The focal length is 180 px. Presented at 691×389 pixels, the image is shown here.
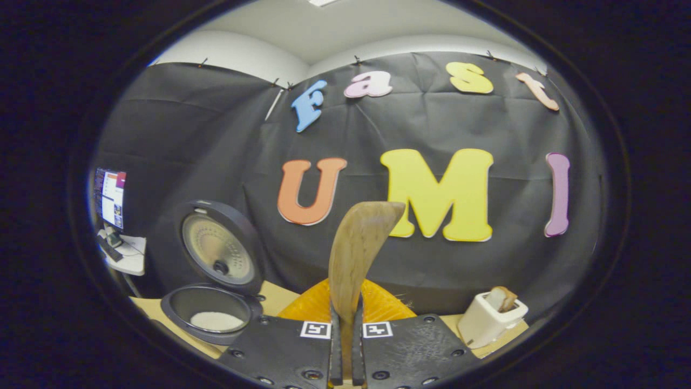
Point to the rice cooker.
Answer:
[208, 319]

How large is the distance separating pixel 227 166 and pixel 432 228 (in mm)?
1019

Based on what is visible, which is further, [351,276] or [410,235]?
[410,235]

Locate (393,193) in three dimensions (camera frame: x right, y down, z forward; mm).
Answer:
(157, -61, 528)

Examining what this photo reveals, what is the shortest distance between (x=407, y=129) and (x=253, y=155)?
2.795 feet

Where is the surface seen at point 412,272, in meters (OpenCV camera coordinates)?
(0.207, 0.203, 0.464)

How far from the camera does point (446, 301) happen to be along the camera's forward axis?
0.403 meters

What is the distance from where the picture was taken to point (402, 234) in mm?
498

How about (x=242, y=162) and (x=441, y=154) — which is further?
(x=242, y=162)

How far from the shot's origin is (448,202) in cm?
43.6

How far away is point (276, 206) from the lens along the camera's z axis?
30.45 inches

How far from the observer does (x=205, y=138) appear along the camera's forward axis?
67.0 cm

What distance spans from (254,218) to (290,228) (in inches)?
10.55

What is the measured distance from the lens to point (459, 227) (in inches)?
16.21

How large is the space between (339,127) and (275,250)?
0.683 metres

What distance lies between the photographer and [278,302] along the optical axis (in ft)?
1.835

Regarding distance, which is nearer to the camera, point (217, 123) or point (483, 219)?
point (483, 219)

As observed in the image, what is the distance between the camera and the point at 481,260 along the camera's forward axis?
36.3 cm

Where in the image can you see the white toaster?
(488,319)
